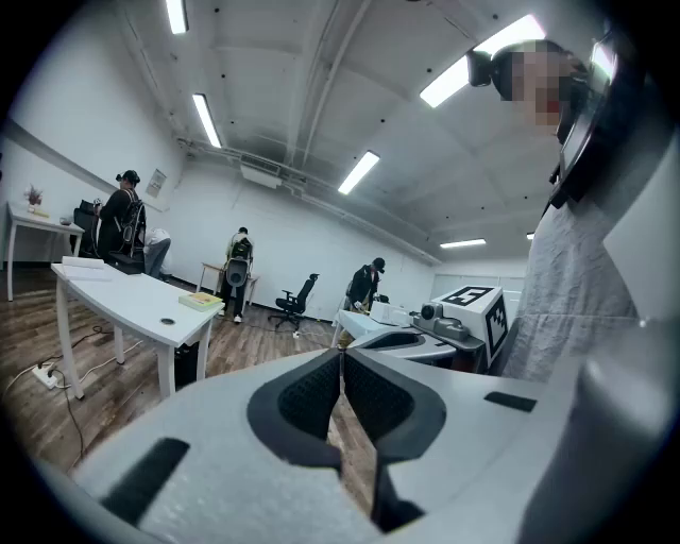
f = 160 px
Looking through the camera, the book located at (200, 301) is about 0.70 meters away.
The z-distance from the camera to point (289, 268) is 3.74 meters.
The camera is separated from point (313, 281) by 3.14 meters.
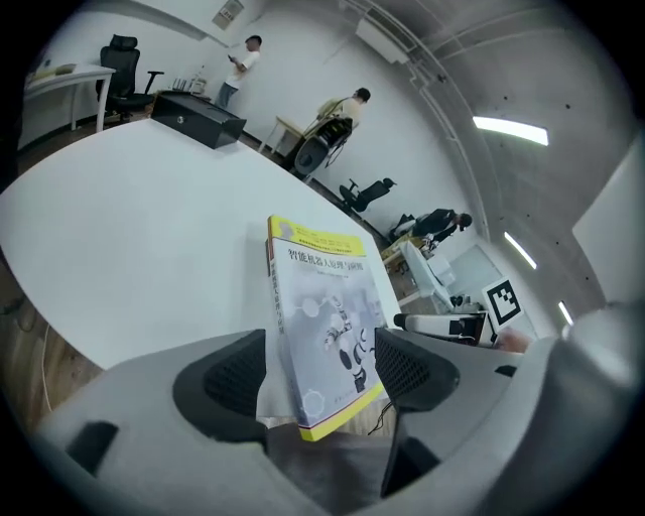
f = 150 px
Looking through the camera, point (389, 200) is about 3.34 meters away.
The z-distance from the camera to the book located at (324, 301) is 0.20 meters.
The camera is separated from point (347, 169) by 2.95 meters.
